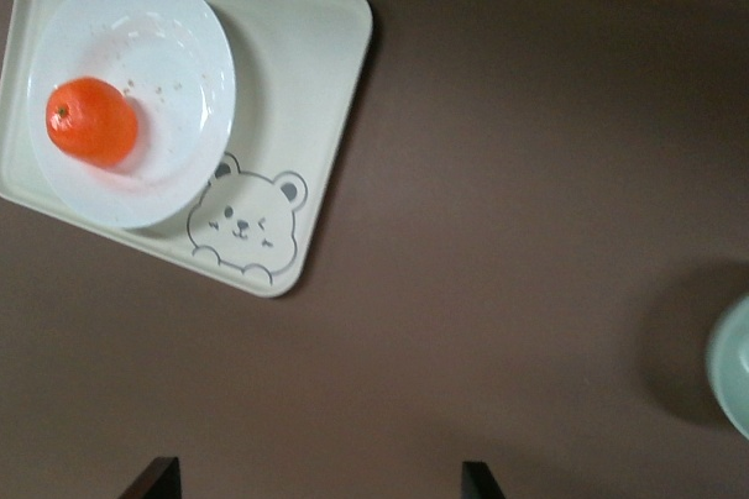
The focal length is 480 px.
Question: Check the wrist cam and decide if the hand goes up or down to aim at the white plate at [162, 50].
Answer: up

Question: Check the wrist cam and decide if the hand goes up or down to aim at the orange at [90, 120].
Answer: up

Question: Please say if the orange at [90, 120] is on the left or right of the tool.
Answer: left

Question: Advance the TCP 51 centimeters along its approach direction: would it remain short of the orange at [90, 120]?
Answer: no

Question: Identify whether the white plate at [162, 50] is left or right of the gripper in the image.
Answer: left

